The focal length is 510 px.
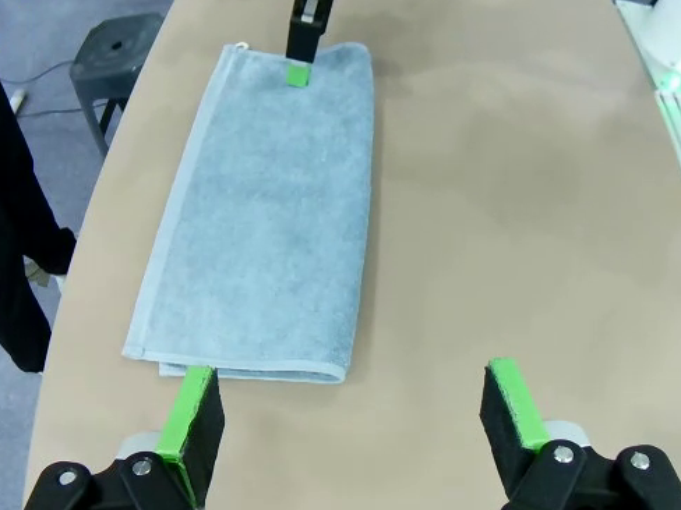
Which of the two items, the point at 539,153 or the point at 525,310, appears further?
the point at 539,153

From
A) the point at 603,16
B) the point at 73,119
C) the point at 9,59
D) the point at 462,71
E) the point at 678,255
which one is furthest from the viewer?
the point at 9,59

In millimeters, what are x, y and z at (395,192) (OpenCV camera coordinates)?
(48, -54, 440)

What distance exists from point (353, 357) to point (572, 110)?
1.124ft

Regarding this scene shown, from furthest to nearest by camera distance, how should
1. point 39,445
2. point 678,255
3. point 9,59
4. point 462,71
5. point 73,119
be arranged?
point 9,59, point 73,119, point 462,71, point 678,255, point 39,445

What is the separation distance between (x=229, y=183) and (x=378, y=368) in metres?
0.213

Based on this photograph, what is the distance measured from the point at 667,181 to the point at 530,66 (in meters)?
0.197

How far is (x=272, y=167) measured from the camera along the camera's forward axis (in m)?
0.455

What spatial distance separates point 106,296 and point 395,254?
25.0cm

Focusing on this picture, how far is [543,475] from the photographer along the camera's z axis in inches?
3.54

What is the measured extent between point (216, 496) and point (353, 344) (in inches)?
6.09

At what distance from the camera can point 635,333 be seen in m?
0.371

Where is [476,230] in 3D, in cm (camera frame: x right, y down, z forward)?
(11.6, -2.0, 42.0)

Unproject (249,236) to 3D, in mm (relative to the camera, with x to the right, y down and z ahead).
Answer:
(-77, -16, 423)

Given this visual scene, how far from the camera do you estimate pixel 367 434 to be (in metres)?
0.351

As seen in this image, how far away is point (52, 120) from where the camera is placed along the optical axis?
169.9 cm

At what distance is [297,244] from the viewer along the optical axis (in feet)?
1.373

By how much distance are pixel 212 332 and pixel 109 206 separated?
171 mm

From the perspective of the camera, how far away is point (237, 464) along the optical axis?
0.343 metres

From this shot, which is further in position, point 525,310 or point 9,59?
point 9,59

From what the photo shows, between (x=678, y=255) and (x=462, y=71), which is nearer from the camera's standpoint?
(x=678, y=255)

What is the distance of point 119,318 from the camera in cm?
39.7

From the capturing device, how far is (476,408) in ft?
1.162
